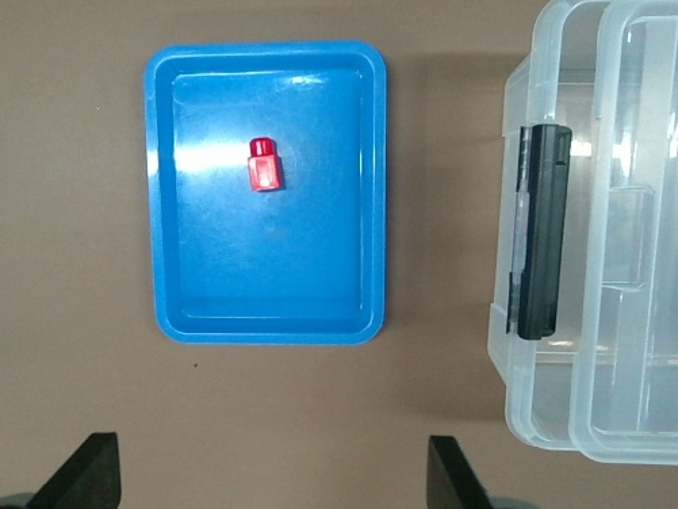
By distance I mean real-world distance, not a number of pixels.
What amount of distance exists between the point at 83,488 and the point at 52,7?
62.4 centimetres

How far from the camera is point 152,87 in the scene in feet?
1.84

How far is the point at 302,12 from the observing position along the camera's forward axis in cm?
58.2

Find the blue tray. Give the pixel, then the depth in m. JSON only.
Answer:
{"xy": [167, 209], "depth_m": 0.592}

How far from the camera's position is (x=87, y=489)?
123 millimetres

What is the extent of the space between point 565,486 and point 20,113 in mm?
796

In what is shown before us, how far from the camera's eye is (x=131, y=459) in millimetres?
646

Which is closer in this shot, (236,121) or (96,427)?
(236,121)

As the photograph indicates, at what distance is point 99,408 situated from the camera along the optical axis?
63.7 centimetres

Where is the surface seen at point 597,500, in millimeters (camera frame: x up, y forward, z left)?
(-305, 659, -320)

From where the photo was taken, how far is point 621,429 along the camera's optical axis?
0.48 m

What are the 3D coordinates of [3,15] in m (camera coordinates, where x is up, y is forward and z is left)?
(0.273, 0.577, 0.382)

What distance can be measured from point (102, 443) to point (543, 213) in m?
0.39

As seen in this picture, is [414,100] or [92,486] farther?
[414,100]

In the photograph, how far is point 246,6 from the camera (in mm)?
580

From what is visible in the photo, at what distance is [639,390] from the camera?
486 mm

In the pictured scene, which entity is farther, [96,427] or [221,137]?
[96,427]

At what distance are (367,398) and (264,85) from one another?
0.39m

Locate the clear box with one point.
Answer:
[525, 370]
